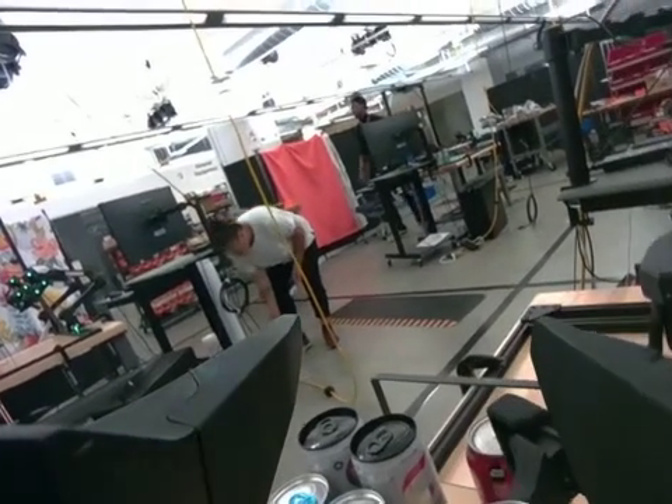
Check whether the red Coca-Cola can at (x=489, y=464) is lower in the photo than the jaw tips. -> Yes.
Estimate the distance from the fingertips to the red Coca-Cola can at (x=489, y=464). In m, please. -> About 0.270 meters from the red Coca-Cola can at (x=489, y=464).
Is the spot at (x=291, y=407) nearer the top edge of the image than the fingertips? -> No.
